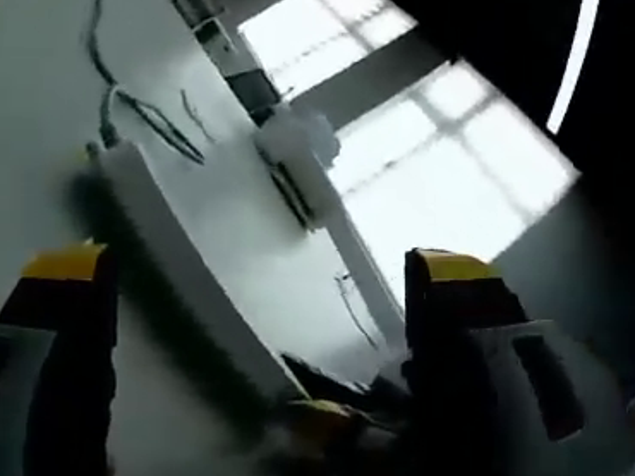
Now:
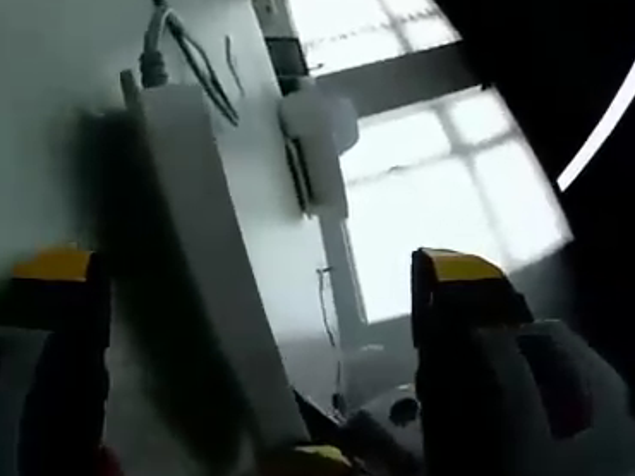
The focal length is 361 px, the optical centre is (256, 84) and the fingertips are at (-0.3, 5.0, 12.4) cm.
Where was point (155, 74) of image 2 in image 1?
[113, 140]
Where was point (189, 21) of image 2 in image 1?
[139, 88]
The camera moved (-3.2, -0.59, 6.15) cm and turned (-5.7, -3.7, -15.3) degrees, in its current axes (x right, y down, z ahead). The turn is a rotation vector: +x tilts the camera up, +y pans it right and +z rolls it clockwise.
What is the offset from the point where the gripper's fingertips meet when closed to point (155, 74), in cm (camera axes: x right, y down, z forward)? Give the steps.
Same point in image 1: (113, 140)
Lens distortion: too large to triangulate
Estimated depth ≈ 14.7 cm
Right of the camera = (x - centre x) × depth / focal length = (155 - 256) × 14.7 / 361 = -4.1 cm
Down from the camera = (y - centre y) × depth / focal length = (74 - 84) × 14.7 / 361 = -0.4 cm
Offset = (right, down, depth) - fingertips = (-4.1, -0.4, 14.7) - (-0.3, 5.0, 12.4) = (-3.8, -5.4, 2.3) cm
Between the fingers? no
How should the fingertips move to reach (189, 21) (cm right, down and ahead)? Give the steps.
Same point in image 1: (139, 88)
Lens distortion: too large to triangulate
Estimated depth ≈ 34.2 cm
Right of the camera ≈ -6.5 cm
Down from the camera ≈ -6.1 cm
Offset = (right, down, depth) - fingertips = (-6.5, -6.1, 34.2) - (-0.3, 5.0, 12.4) = (-6.2, -11.1, 21.8) cm
Between the fingers? no
